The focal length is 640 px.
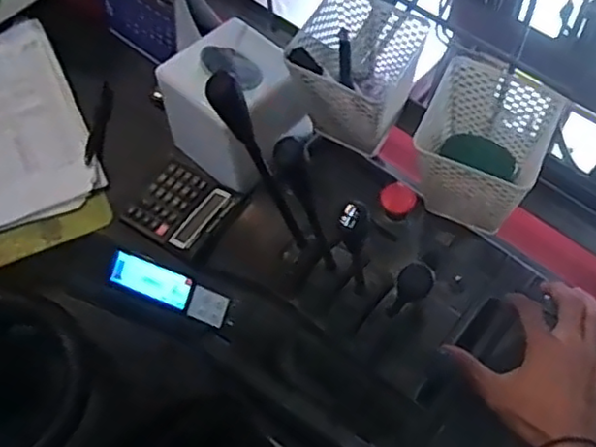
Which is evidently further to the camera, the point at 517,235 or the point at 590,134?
the point at 590,134

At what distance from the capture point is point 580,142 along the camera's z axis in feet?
6.51

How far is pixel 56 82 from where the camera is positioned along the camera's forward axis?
0.89 m

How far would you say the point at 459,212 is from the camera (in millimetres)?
671

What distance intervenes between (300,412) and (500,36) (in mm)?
1507

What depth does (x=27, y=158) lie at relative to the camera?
84.3cm

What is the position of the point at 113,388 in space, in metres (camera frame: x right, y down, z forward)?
(-0.194, 0.176, 0.712)

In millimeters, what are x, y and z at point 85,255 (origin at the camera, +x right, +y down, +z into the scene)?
(-247, 37, 784)

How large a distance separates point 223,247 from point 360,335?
0.20 metres

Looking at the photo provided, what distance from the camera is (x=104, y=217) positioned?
807mm

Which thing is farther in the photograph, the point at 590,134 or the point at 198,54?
the point at 590,134

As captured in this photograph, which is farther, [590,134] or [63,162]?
[590,134]

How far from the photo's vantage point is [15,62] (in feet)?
3.04

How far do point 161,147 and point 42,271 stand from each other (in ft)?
0.67

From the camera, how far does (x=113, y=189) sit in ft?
2.73

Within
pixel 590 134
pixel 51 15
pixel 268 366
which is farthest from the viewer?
pixel 590 134

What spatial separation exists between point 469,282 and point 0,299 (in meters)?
0.51

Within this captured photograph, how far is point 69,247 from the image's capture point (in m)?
0.79

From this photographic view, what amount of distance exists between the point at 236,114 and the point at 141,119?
1.243ft

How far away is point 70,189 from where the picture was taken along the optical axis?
0.82m

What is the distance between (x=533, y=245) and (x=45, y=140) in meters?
0.65

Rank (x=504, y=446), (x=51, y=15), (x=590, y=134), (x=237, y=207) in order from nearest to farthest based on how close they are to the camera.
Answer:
(x=504, y=446) → (x=237, y=207) → (x=51, y=15) → (x=590, y=134)

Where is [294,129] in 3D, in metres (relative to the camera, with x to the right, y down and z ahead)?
(-0.004, -0.114, 0.780)
